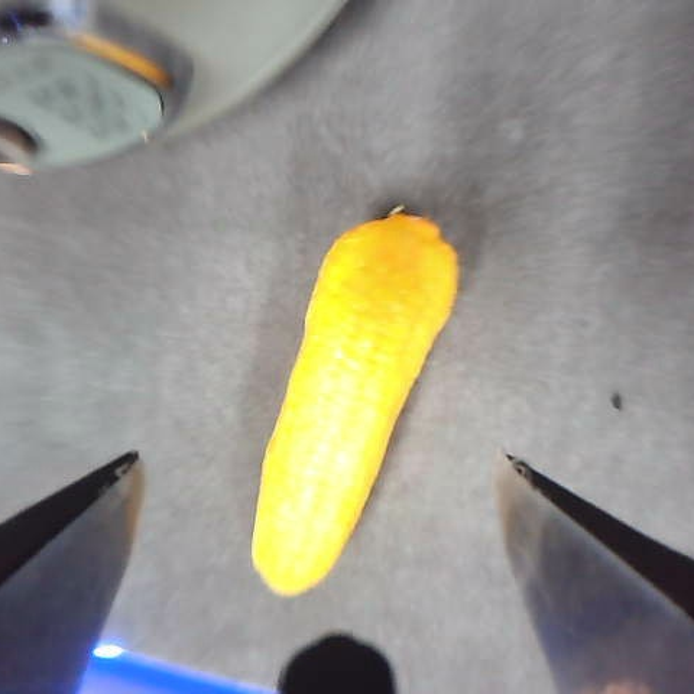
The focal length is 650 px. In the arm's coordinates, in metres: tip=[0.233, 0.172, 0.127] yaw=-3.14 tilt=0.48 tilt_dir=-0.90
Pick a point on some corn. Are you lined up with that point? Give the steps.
Corn: pixel (353, 389)
Spot straight below the gripper: (429, 427)
Error right in the picture ≈ -0.020 m
Error up in the picture ≈ 0.016 m
Picture right, in the arm's axes = (cos(yaw), sin(yaw)) = (cos(-3.14), sin(-3.14)) = (-1.000, -0.002)
Picture up, in the arm's axes = (-sin(yaw), cos(yaw)) = (0.002, -1.000)
Move = error right · picture right + error up · picture up = -0.020 · (-1.000, -0.002) + 0.016 · (0.002, -1.000) = (0.020, -0.016) m
New position = tip + move = (0.233, 0.172) + (0.020, -0.016) = (0.253, 0.156) m
Distance to move = √(0.020² + (-0.016)²) = 0.026 m
Lined up (within 0.02 m)? 0.026 ≥ 0.02, so no
